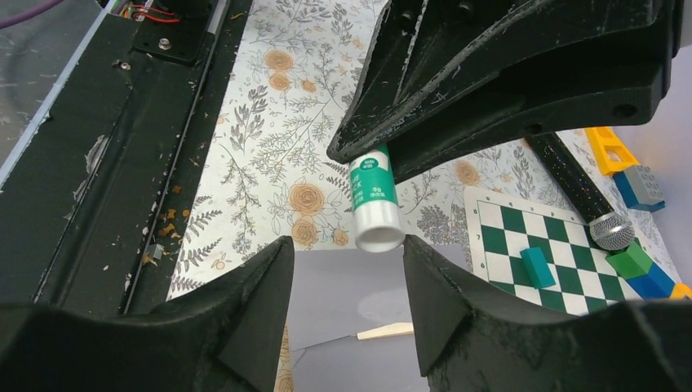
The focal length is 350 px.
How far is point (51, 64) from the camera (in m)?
0.373
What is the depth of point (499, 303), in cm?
7.7
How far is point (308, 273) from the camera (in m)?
0.355
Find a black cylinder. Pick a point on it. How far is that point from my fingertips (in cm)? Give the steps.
Where the fingertips would meet: at (347, 243), depth ≈ 14.9 cm
Black cylinder: at (561, 163), depth ≈ 53.0 cm
Ahead = object depth - fingertip depth = 53.0 - 14.9 = 38.1 cm
Right of the fingertips ≈ 32.1 cm
Down from the fingertips ≈ -7.3 cm
Distance = sqrt(ahead^2 + right^2 + down^2) = sqrt(38.1^2 + 32.1^2 + (-7.3)^2) = 50.4 cm
